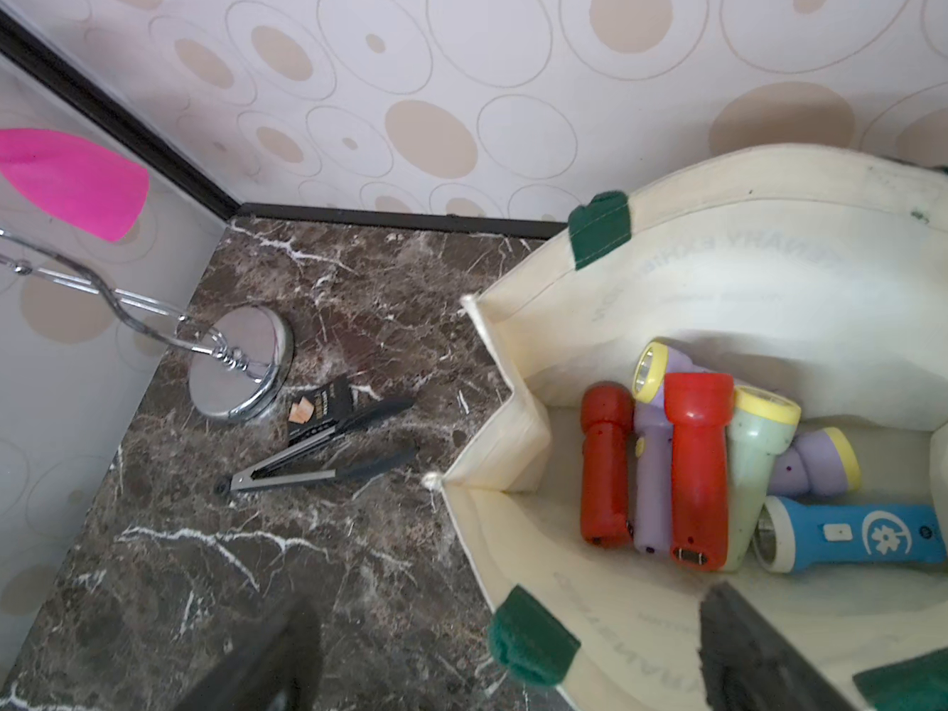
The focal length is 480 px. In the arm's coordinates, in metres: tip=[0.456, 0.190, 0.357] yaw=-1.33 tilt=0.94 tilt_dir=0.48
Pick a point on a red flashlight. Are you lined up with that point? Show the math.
Red flashlight: pixel (698, 402)
Where the gripper would land if lowered vertically: (626, 594)
Gap right in the image: about 0.057 m
Gap up in the image: about 0.106 m
Image right, in the arm's axes = (cos(yaw), sin(yaw)) = (cos(-1.33), sin(-1.33)) = (0.238, -0.971)
Image up, in the arm's axes = (-sin(yaw), cos(yaw)) = (0.971, 0.238)
Move = gap right * image right + gap up * image up = 0.057 * (0.238, -0.971) + 0.106 * (0.971, 0.238) = (0.116, -0.030) m
Goal = tip + move = (0.456, 0.190) + (0.116, -0.030) = (0.572, 0.160) m
Length of the move = sqrt(0.116^2 + (-0.030)^2) = 0.120 m
Lined up (within 0.02 m)? 0.120 >= 0.02, so no
